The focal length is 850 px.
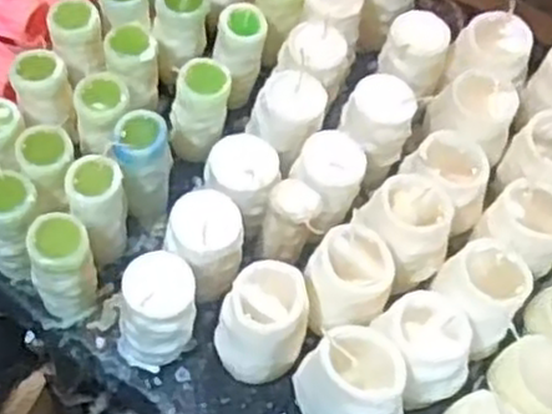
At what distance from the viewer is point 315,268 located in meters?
0.70

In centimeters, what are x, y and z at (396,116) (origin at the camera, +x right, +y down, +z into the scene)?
(10.8, -8.2, 77.8)

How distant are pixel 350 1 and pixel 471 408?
0.39 metres

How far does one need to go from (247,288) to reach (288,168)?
145 millimetres

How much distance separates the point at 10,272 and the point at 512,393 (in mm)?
443

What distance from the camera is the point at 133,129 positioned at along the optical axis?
0.73 m

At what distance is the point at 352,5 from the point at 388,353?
0.35 m

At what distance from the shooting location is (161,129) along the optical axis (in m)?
0.74

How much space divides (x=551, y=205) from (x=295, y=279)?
0.768ft

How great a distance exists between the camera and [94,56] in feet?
2.65

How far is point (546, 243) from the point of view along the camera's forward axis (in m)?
0.73

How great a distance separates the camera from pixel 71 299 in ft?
2.31

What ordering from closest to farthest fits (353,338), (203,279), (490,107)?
(353,338), (203,279), (490,107)

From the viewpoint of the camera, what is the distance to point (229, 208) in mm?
692

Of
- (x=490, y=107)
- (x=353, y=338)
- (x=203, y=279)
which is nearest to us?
(x=353, y=338)

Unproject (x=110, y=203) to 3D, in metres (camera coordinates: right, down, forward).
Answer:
(-0.142, -0.003, 0.715)

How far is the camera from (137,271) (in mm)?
646

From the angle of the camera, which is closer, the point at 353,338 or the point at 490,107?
the point at 353,338

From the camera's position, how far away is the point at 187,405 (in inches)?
28.38

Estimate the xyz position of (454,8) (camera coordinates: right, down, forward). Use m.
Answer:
(0.200, -0.224, 0.978)

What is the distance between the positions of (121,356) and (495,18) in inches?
18.74

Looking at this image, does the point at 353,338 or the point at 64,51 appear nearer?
the point at 353,338

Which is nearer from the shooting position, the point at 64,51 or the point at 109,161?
the point at 109,161
